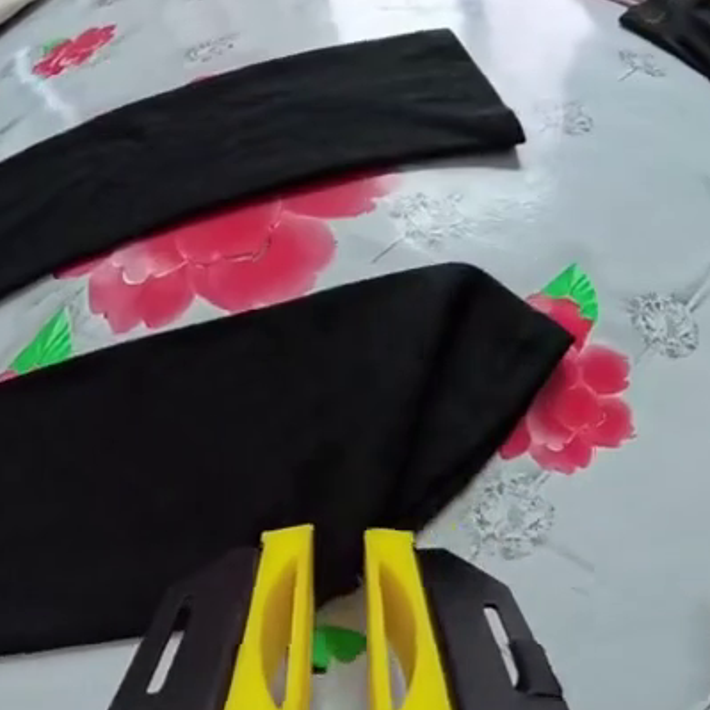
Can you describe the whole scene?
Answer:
Two long sections of black fabric stretch in from the left across a glossy pale grey surface printed with pink-red flowers and green leaves. One end of the nearer section looks folded over at an angle, and a gripper with yellow fingers reaches in from the bottom. Another dark item is partly visible in the top right corner.
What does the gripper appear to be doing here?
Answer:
Handling or folding black fabric
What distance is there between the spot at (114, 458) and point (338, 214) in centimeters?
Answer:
Approximately 16.2 centimeters
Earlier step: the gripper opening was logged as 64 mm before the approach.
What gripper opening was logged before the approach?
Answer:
The logged gripper opening was 64 mm.
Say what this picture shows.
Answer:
A yellow and black gripper is positioned over black fabric lying on a shiny, flower-patterned surface.
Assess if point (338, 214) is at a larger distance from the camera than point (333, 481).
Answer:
Yes
